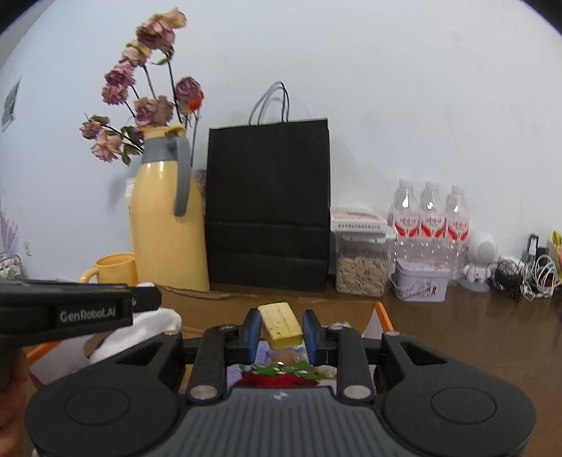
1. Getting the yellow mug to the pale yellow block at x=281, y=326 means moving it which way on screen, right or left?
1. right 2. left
1.
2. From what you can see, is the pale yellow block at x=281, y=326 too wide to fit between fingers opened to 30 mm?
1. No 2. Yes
1.
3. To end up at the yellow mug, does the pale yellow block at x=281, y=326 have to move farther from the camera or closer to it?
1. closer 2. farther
2.
